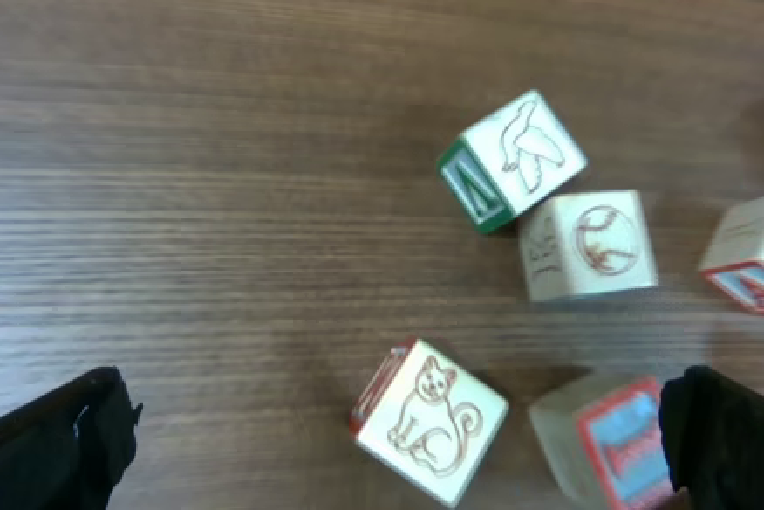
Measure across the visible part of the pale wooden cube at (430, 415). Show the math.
True size ~ 3.0 cm
Edges: (395, 468), (462, 370)
Size in the image = sqrt((462 - 395)**2 + (468 - 370)**2) = 119 px
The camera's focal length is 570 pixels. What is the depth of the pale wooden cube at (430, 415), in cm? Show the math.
Distance = focal length * true size / size in the image = 570 * 3.0 / 119 = 14.4 cm
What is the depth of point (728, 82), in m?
0.242
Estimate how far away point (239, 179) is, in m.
0.185
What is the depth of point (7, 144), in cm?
17.3
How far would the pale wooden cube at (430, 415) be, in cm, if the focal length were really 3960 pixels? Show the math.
Distance = focal length * true size / size in the image = 3960 * 3.0 / 119 = 99.8 cm
